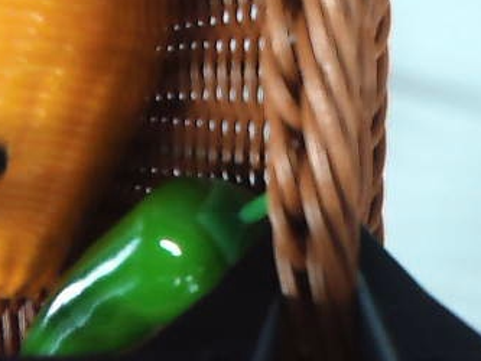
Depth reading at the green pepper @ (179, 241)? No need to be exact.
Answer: approx. 0.16 m
